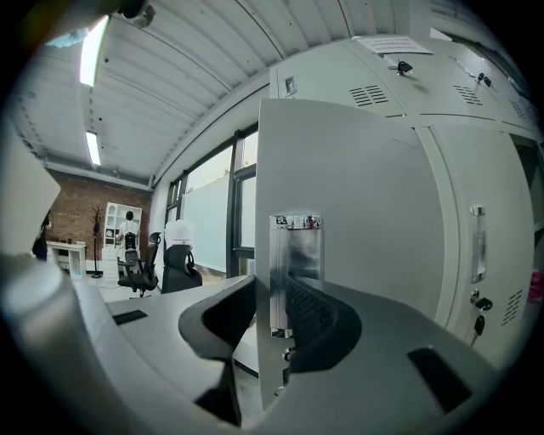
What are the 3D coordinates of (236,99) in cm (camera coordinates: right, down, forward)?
(-41.8, -134.5, 118.0)

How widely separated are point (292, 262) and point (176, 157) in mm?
3012

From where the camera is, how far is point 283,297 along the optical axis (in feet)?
0.345

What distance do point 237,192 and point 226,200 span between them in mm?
256

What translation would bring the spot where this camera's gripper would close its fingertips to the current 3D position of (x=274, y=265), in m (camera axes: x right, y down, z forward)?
(0.009, -0.009, 0.000)

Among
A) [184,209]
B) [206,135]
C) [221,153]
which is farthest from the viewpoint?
[184,209]

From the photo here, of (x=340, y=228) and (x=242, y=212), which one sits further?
(x=242, y=212)

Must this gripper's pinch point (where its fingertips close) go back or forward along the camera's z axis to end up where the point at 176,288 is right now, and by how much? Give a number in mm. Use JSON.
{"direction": "forward", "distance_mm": 548}

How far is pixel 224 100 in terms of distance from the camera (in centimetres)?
121.6

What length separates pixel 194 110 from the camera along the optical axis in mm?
1377

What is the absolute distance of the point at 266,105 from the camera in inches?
4.97

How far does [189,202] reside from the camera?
7.141 ft

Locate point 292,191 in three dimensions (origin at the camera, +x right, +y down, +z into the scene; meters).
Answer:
(0.018, -0.021, 0.114)

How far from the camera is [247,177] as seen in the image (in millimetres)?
1375

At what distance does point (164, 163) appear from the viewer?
2.357 m

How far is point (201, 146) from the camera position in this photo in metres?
1.831

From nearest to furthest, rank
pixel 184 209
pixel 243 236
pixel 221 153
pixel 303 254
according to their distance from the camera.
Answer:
pixel 303 254
pixel 243 236
pixel 221 153
pixel 184 209

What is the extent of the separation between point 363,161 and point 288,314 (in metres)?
0.173

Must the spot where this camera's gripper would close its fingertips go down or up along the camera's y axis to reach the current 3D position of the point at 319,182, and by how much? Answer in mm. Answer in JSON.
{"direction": "up", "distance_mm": 83}

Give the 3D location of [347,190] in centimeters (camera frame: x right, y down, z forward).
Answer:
(7.2, -2.3, 11.3)

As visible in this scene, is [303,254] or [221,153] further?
[221,153]

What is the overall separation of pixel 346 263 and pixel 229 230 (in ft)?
4.322

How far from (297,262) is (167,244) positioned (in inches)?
54.79

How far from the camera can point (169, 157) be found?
6.994ft

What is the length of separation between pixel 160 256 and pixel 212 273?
195.5 cm

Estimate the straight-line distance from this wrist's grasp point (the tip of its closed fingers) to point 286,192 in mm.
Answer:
76

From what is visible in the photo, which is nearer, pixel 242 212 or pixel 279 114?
pixel 279 114
